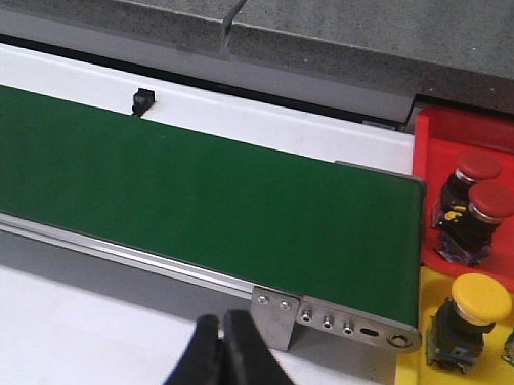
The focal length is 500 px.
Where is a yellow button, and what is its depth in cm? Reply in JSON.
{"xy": [482, 298], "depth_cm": 33.5}
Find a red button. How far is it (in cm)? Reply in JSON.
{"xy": [494, 199], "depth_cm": 40.2}
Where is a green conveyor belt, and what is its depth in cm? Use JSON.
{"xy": [328, 231], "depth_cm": 38.3}
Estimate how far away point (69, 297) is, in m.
0.417
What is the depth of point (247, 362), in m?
0.089
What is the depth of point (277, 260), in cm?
36.1
